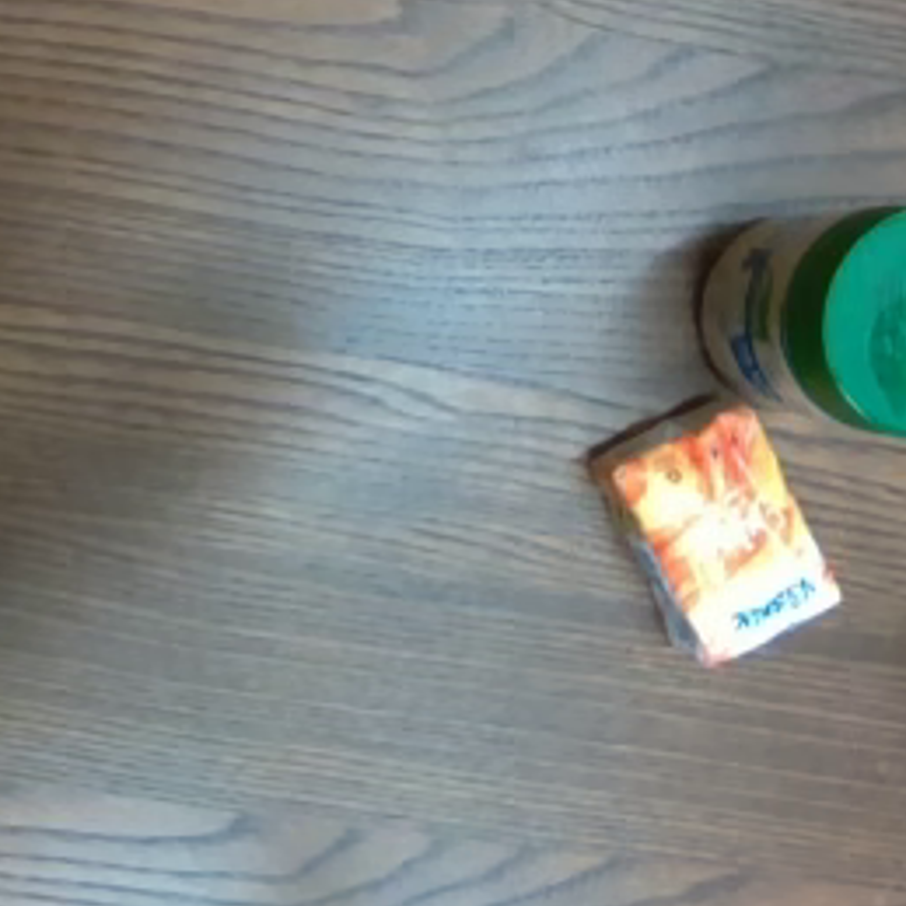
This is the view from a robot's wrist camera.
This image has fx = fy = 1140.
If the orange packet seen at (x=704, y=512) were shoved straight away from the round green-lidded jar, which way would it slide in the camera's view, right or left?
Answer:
left
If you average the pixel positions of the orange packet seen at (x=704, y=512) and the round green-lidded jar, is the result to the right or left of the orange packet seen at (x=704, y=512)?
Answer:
right
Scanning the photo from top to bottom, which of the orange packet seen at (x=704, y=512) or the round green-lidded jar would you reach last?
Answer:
the orange packet
